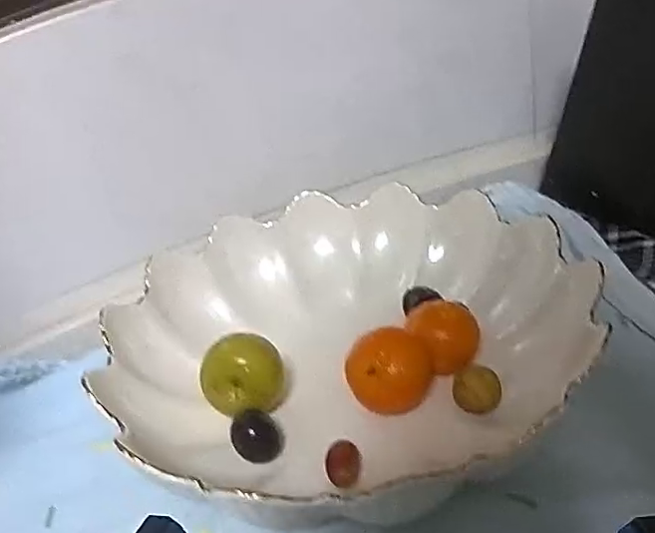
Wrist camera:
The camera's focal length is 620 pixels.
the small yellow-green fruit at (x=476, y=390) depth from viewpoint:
307 mm
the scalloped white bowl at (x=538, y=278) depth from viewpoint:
353 mm
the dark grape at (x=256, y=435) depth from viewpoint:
304 mm
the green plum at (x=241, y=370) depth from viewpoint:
324 mm
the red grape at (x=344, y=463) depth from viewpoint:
287 mm
